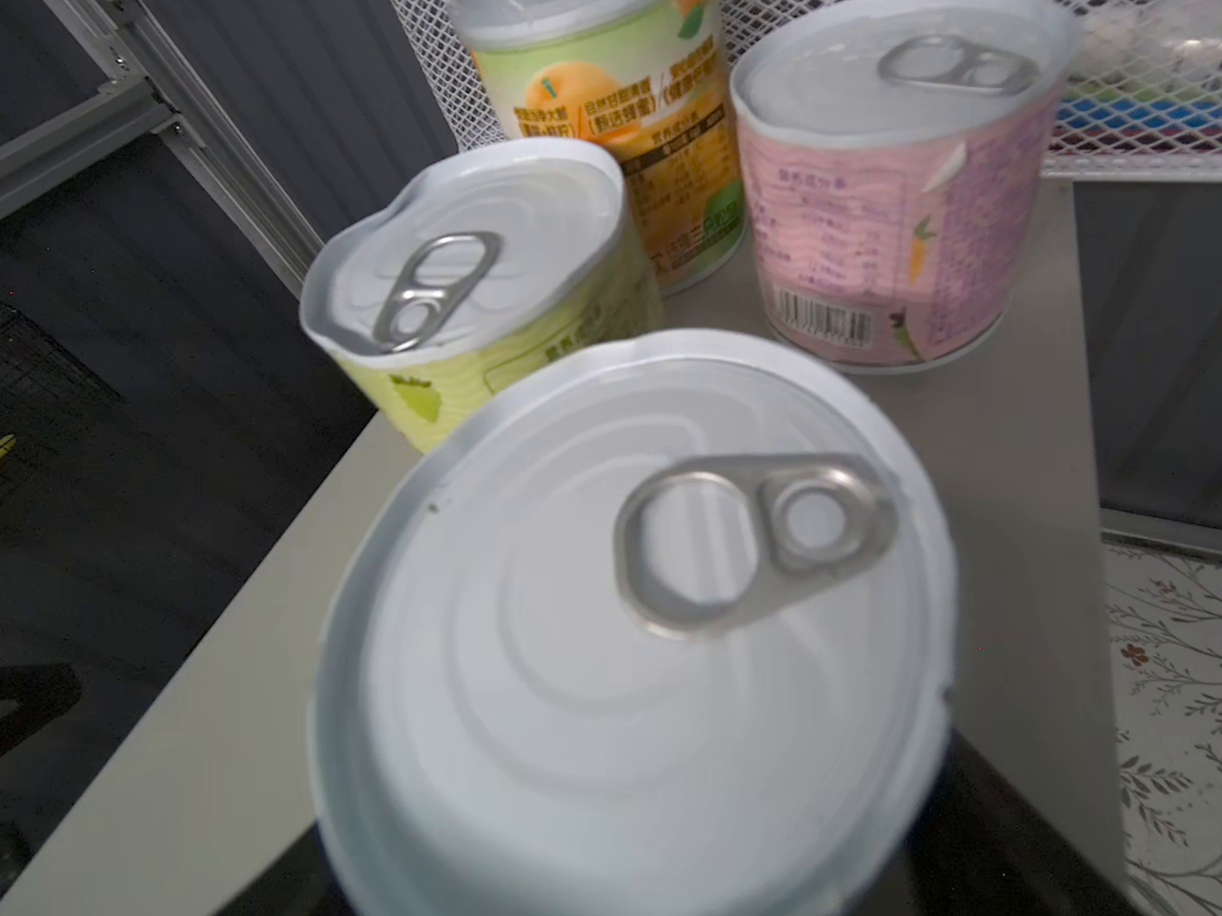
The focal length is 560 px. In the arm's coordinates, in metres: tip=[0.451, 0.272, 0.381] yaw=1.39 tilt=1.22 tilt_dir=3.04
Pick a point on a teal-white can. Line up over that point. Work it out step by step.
Teal-white can: at (630, 629)
Going straight down, the gripper lands at: (676, 743)
Gap right in the image ≈ 0.002 m
Gap up in the image ≈ 0.001 m
Image right, in the arm's axes = (cos(yaw), sin(yaw)) = (cos(1.39), sin(1.39)) = (0.180, 0.984)
Image up, in the arm's axes = (-sin(yaw), cos(yaw)) = (-0.984, 0.180)
Move = gap right · image right + gap up · image up = 0.002 · (0.180, 0.984) + 0.001 · (-0.984, 0.180) = (-0.001, 0.002) m
Target = tip + move = (0.451, 0.272) + (-0.001, 0.002) = (0.450, 0.274) m
Length of the move = √((-0.001)² + 0.002²) = 0.002 m
Lined up before moving (within 0.02 m)? 0.002 < 0.02, so yes
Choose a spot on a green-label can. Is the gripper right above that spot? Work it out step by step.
Green-label can: at (466, 286)
Going straight down, the gripper lands at: (676, 743)
Gap right in the image ≈ -0.034 m
Gap up in the image ≈ 0.071 m
Image right, in the arm's axes = (cos(yaw), sin(yaw)) = (cos(1.39), sin(1.39)) = (0.180, 0.984)
Image up, in the arm's axes = (-sin(yaw), cos(yaw)) = (-0.984, 0.180)
Move = gap right · image right + gap up · image up = -0.034 · (0.180, 0.984) + 0.071 · (-0.984, 0.180) = (-0.076, -0.021) m
Target = tip + move = (0.451, 0.272) + (-0.076, -0.021) = (0.375, 0.251) m
Length of the move = √((-0.076)² + (-0.021)²) = 0.079 m
Lined up (within 0.02 m)? 0.079 ≥ 0.02, so no
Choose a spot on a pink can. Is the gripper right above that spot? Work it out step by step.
Pink can: at (889, 225)
Going straight down, the gripper lands at: (676, 743)
Gap right in the image ≈ 0.055 m
Gap up in the image ≈ 0.085 m
Image right, in the arm's axes = (cos(yaw), sin(yaw)) = (cos(1.39), sin(1.39)) = (0.180, 0.984)
Image up, in the arm's axes = (-sin(yaw), cos(yaw)) = (-0.984, 0.180)
Move = gap right · image right + gap up · image up = 0.055 · (0.180, 0.984) + 0.085 · (-0.984, 0.180) = (-0.074, 0.069) m
Target = tip + move = (0.451, 0.272) + (-0.074, 0.069) = (0.377, 0.341) m
Length of the move = √((-0.074)² + 0.069²) = 0.101 m
Lined up (within 0.02 m)? 0.101 ≥ 0.02, so no
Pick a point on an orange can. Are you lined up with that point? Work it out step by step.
Orange can: at (605, 105)
Going straight down, the gripper lands at: (676, 743)
Gap right in the image ≈ -0.008 m
Gap up in the image ≈ 0.135 m
Image right, in the arm's axes = (cos(yaw), sin(yaw)) = (cos(1.39), sin(1.39)) = (0.180, 0.984)
Image up, in the arm's axes = (-sin(yaw), cos(yaw)) = (-0.984, 0.180)
Move = gap right · image right + gap up · image up = -0.008 · (0.180, 0.984) + 0.135 · (-0.984, 0.180) = (-0.134, 0.016) m
Target = tip + move = (0.451, 0.272) + (-0.134, 0.016) = (0.317, 0.288) m
Length of the move = √((-0.134)² + 0.016²) = 0.135 m
Lined up (within 0.02 m)? 0.135 ≥ 0.02, so no
